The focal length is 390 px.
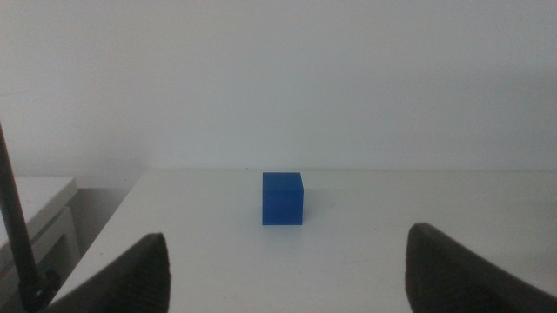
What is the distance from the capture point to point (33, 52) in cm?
58.1

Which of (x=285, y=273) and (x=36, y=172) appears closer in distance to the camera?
(x=285, y=273)

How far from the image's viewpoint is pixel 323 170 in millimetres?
656

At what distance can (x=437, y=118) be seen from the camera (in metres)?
0.618

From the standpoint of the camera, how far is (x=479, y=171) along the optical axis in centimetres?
64.7

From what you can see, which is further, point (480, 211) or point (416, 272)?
point (480, 211)

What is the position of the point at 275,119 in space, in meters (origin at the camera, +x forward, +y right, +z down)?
(0.620, -0.012, -0.062)

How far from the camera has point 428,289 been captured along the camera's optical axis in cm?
10.3

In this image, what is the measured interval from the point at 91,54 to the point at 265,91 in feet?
0.851

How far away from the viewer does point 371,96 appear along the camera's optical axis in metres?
0.604

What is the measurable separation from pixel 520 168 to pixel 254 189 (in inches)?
17.24

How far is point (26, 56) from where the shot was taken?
0.584 meters

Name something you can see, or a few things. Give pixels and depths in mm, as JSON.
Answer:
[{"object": "blue cube", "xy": [283, 199], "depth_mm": 478}]

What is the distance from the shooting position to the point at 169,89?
1.976ft

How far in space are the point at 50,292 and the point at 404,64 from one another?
534 millimetres

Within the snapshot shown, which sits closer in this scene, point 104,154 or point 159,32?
point 159,32

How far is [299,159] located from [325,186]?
0.234 feet

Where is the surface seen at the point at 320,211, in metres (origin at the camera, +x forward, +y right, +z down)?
(0.530, 0.051, 0.072)
